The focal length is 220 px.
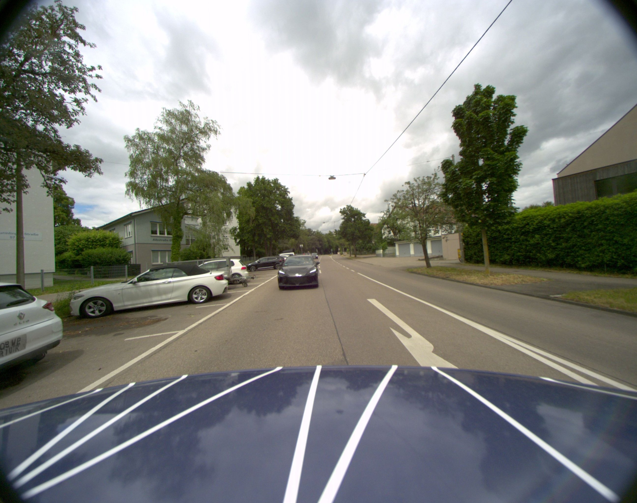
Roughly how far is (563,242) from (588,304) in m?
6.79

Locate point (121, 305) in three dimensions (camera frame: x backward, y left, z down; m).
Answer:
(-6.77, 6.02, 1.57)

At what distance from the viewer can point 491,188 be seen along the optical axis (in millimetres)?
8894

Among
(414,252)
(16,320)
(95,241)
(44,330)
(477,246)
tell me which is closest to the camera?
(16,320)

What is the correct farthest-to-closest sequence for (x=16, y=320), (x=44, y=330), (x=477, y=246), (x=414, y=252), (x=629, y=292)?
(x=414, y=252) → (x=477, y=246) → (x=629, y=292) → (x=44, y=330) → (x=16, y=320)

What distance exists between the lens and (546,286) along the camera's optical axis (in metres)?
8.11

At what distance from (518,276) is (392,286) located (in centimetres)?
591

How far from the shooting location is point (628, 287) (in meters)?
7.03

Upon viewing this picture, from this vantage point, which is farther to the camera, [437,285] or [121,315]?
[437,285]

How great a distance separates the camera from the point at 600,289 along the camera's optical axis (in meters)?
7.07

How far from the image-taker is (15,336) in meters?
2.92

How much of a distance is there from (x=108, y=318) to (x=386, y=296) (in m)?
9.12

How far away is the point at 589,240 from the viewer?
926 cm

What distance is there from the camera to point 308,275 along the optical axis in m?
9.60

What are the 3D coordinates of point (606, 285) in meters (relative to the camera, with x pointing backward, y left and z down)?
(-7.50, -9.60, 1.05)

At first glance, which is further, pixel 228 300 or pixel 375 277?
pixel 375 277

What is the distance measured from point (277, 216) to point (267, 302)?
97.4 ft

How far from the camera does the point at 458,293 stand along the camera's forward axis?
8.38 m

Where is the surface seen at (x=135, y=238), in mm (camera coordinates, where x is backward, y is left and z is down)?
(-24984, 20642, -1731)

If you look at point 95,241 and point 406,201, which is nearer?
point 406,201

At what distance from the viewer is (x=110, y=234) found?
25.3 metres

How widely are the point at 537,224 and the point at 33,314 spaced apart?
1725 centimetres

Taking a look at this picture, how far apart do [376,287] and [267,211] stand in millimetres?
30485
